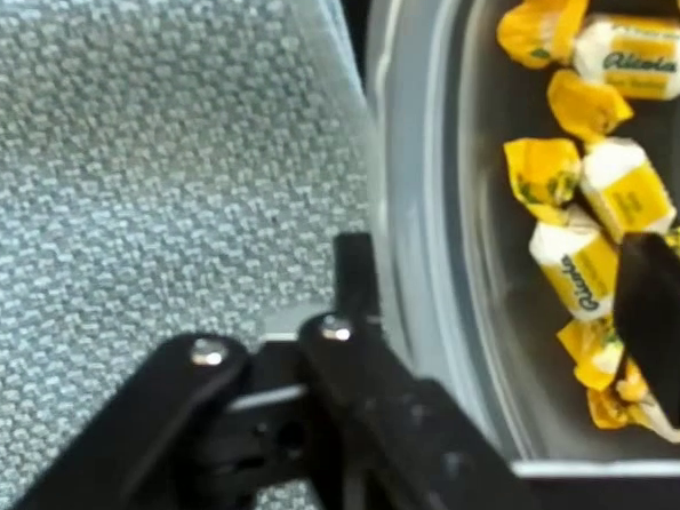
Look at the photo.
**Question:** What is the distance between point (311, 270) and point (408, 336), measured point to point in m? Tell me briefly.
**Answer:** About 0.028 metres.

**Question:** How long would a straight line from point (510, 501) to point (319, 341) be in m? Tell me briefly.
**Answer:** Roughly 0.047 metres in a straight line.

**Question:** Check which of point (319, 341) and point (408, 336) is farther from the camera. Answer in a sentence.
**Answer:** Point (408, 336), it's more distant.

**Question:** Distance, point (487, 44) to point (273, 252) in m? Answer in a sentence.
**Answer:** I get 0.068 metres.

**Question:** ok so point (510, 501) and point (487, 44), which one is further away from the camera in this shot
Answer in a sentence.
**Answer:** That's point (487, 44).

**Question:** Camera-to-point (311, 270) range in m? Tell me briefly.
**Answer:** About 0.198 metres from the camera.

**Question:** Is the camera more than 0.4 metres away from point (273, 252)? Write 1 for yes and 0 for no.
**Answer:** 0

